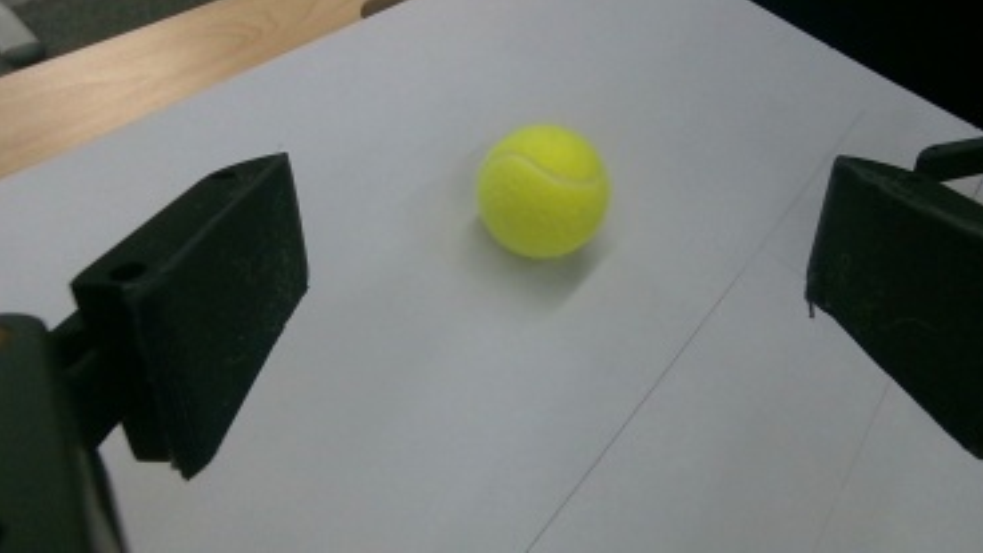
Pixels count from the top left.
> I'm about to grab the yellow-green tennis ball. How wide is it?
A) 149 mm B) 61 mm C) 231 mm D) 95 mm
B
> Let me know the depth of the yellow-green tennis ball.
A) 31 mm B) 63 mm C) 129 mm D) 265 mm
D
